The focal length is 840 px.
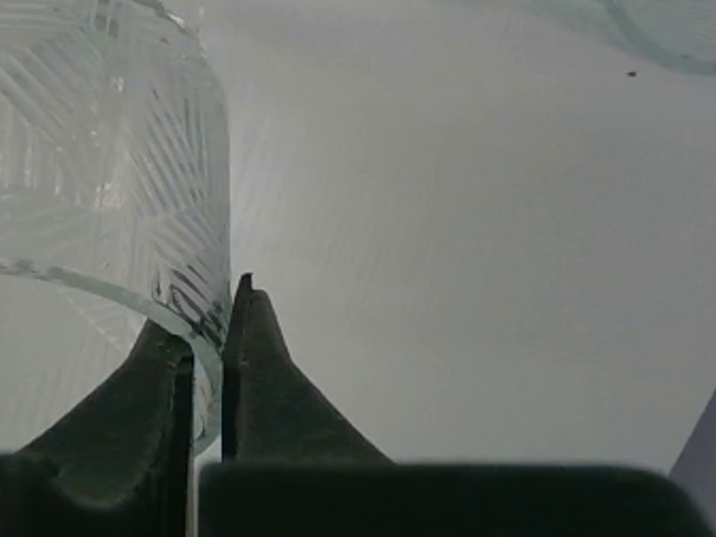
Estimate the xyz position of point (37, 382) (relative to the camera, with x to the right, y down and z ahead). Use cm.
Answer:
(-6.1, 2.2, 15.6)

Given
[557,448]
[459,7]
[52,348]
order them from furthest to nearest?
[557,448], [459,7], [52,348]

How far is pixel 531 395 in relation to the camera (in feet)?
1.21

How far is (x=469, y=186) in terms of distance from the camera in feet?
1.04

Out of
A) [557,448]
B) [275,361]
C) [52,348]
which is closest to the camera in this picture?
[275,361]

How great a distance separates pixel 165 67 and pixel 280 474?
11.6 centimetres

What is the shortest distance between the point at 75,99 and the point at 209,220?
0.093 ft

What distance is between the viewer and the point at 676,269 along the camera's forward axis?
1.169 ft

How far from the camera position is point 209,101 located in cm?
14.8

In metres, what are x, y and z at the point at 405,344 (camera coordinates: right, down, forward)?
(0.018, 0.030, 0.342)

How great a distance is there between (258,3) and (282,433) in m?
0.21

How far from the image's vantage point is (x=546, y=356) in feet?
1.19

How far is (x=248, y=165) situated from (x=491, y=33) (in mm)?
96

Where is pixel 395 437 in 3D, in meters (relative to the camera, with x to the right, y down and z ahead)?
(0.014, 0.070, 0.363)

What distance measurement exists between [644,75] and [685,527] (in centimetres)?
30.3

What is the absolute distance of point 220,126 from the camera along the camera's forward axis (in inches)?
5.96

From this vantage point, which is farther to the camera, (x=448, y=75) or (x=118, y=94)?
(x=448, y=75)

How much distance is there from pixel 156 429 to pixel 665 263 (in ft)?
1.00

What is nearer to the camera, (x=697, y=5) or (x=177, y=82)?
(x=177, y=82)

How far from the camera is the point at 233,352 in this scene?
0.359ft

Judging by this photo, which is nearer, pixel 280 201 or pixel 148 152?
pixel 148 152

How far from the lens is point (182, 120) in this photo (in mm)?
136

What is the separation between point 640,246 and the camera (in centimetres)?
34.7
